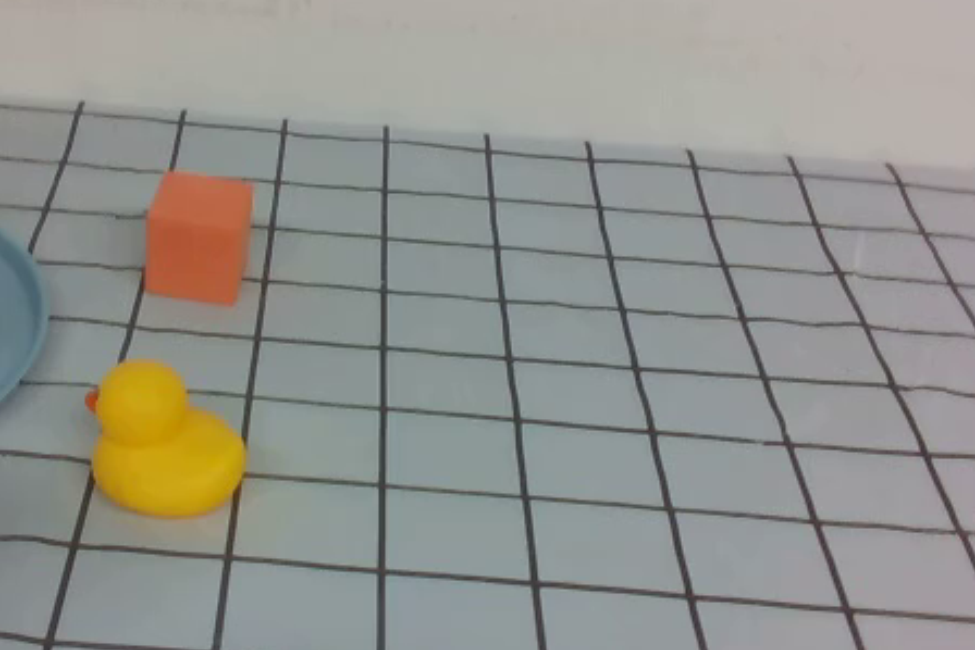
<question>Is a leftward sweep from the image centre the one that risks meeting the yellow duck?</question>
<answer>yes</answer>
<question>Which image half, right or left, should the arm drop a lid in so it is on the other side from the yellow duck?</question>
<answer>right</answer>
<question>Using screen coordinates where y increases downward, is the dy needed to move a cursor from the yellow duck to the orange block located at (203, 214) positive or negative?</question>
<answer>negative</answer>
